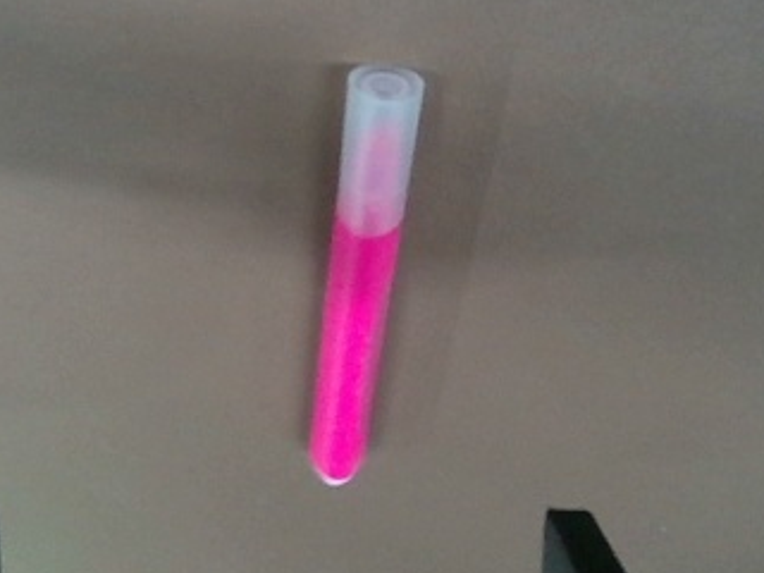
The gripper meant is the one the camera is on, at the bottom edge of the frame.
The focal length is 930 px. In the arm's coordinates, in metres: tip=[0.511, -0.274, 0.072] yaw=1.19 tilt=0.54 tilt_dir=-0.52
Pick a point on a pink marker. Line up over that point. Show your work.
Pink marker: pixel (359, 316)
Going straight down, the gripper lands at: (310, 281)
Gap right in the image: about 0.013 m
Gap up in the image: about -0.002 m
Image right, in the arm's axes = (cos(yaw), sin(yaw)) = (cos(1.19), sin(1.19)) = (0.372, 0.928)
Image up, in the arm's axes = (-sin(yaw), cos(yaw)) = (-0.928, 0.372)
Move = gap right * image right + gap up * image up = 0.013 * (0.372, 0.928) + (-0.002) * (-0.928, 0.372) = (0.007, 0.011) m
New position = tip + move = (0.511, -0.274) + (0.007, 0.011) = (0.518, -0.263) m
Length of the move = sqrt(0.007^2 + 0.011^2) = 0.013 m
Lined up before moving (within 0.02 m)? 0.013 < 0.02, so yes
